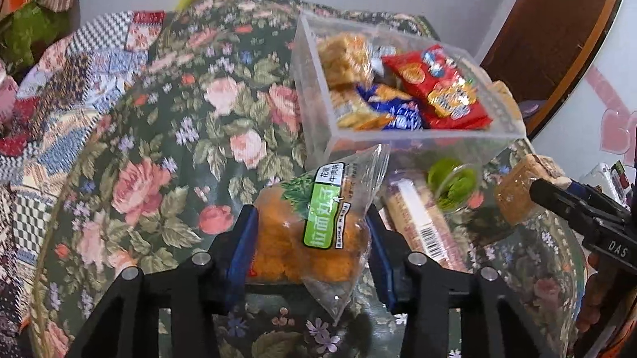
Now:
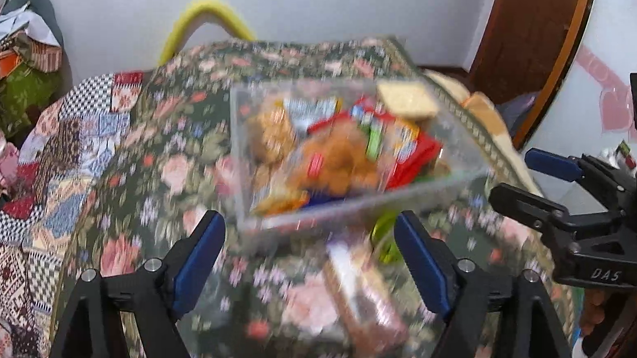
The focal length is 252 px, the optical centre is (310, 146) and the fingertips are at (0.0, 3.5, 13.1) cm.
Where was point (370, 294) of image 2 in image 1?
[436, 230]
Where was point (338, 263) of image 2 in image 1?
[407, 196]
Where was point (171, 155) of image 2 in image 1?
[217, 77]
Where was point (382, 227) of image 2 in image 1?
[438, 173]
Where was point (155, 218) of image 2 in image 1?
[195, 139]
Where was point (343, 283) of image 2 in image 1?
[412, 216]
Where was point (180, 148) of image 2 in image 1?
[228, 70]
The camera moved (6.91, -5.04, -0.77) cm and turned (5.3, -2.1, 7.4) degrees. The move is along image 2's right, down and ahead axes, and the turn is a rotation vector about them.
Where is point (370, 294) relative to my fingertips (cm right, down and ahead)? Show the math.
In image 1: (436, 230)
Lens distortion: too large to triangulate
Estimated depth ~ 17.5 cm
Right of the camera ~ 4.8 cm
Down from the camera ~ 12.1 cm
From the fingertips = (right, down, depth) - fingertips = (4.8, 12.1, 17.5) - (0.0, 3.5, 13.1) = (4.8, 8.6, 4.4) cm
If I closed now, would that point be between the fingertips? no
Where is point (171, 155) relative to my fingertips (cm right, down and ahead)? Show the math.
In image 1: (217, 77)
Lens distortion: too large to triangulate
Estimated depth ~ 27.5 cm
Right of the camera ~ -17.1 cm
Down from the camera ~ 1.1 cm
From the fingertips = (right, down, depth) - fingertips = (-17.1, 1.1, 27.5) - (0.0, 3.5, 13.1) = (-17.1, -2.4, 14.4) cm
If I closed now, would that point be between the fingertips? no
